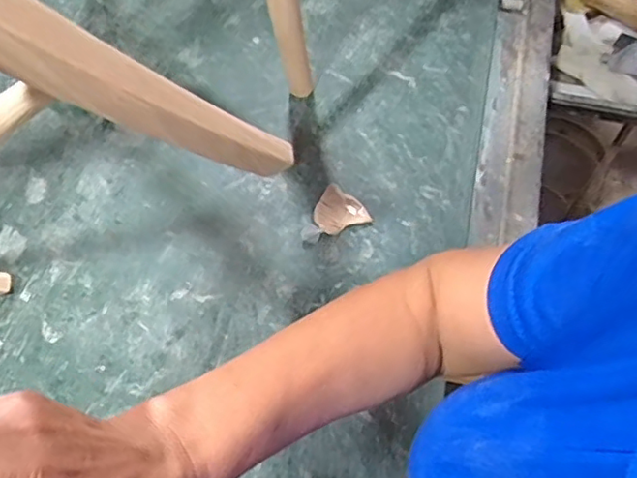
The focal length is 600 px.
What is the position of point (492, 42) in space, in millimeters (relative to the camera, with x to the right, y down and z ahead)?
(261, -297, 925)

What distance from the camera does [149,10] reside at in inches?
37.26

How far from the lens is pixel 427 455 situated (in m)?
0.309

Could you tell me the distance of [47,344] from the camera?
67.8cm

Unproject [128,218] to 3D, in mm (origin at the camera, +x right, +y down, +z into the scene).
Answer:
(-243, -26, 763)

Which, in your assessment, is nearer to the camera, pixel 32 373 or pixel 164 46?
pixel 32 373

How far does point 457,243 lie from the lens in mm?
757

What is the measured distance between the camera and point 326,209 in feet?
2.487

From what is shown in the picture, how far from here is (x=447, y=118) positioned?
845 mm

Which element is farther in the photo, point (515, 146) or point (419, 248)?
point (515, 146)

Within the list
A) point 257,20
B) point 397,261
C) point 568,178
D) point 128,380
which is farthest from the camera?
point 568,178

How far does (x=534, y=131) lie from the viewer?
0.844 m

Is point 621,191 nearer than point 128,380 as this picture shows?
No

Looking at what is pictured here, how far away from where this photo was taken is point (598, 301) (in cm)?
25.7

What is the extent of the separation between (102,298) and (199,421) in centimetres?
48.9

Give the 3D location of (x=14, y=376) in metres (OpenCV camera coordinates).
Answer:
(-0.340, 0.154, 0.661)

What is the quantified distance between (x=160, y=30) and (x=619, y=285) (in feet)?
2.745

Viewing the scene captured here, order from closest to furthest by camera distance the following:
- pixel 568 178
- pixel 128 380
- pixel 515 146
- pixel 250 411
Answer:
pixel 250 411 → pixel 128 380 → pixel 515 146 → pixel 568 178

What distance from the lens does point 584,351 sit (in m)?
0.255

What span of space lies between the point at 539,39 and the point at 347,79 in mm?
310

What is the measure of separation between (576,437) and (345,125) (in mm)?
649

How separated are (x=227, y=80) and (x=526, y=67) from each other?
0.441 metres

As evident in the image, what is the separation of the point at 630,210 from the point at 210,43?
0.760 metres
